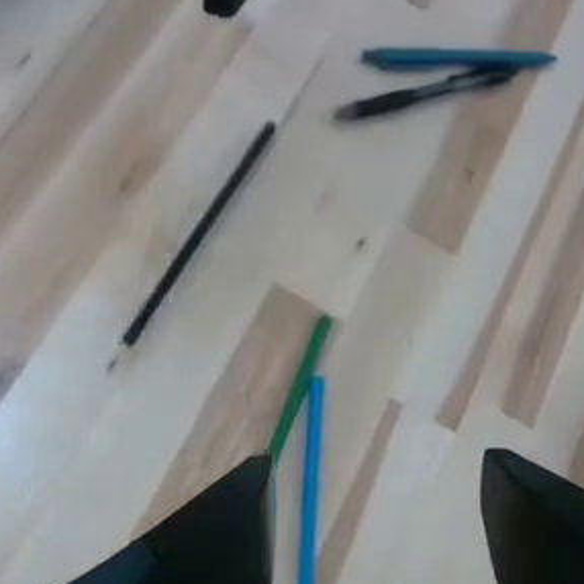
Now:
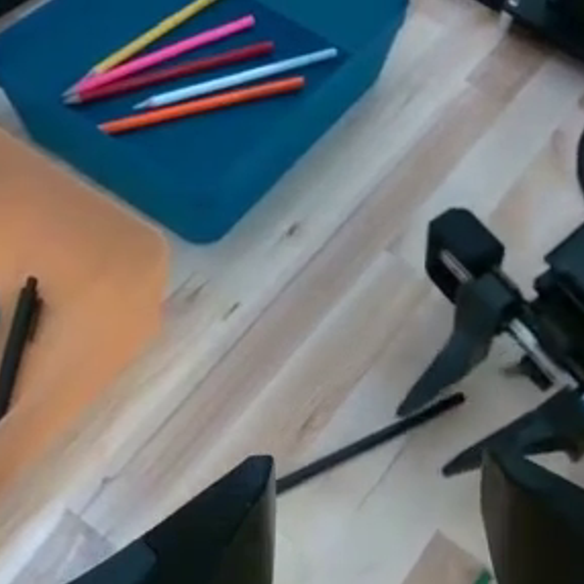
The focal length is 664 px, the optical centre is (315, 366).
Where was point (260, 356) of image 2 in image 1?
[63, 113]
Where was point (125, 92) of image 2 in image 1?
out of view
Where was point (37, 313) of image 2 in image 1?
out of view
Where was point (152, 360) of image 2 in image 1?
out of view
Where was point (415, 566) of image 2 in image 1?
[255, 318]
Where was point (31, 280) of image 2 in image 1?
out of view
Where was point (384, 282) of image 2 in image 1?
[200, 22]
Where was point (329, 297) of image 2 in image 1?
[137, 41]
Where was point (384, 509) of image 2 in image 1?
[219, 265]
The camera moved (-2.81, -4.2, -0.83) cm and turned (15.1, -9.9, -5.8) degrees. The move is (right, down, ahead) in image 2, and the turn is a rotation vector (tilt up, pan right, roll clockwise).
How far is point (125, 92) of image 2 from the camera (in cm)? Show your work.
Same point in image 1: out of view, so can't triangulate
Estimated depth ≈ 50.0 cm
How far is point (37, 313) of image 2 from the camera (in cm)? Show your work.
Same point in image 1: out of view, so can't triangulate
Estimated depth ≈ 40.8 cm
